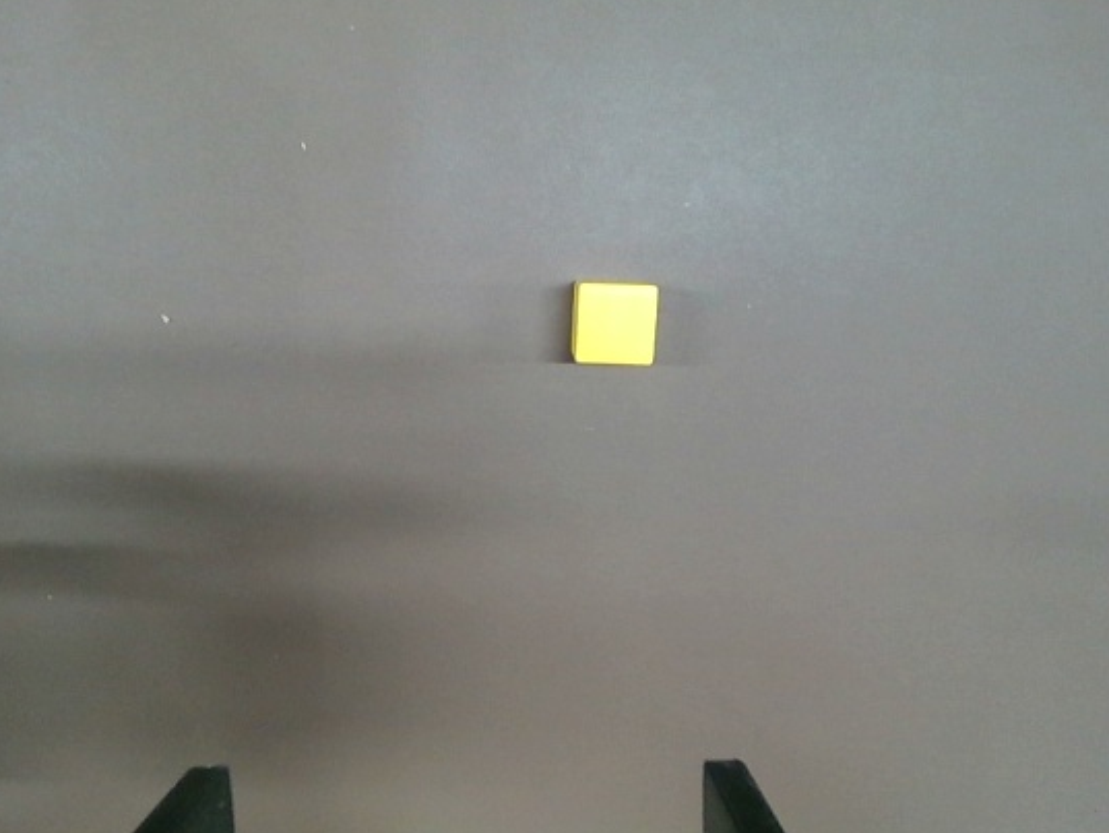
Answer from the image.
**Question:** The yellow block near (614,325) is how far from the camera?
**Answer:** 52.2 centimeters.

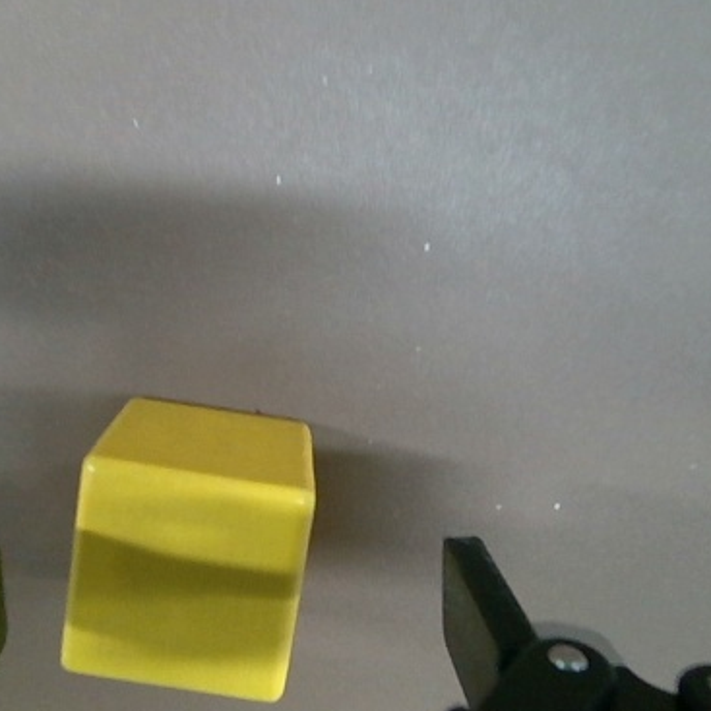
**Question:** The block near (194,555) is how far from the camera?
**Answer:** 16.2 centimeters.

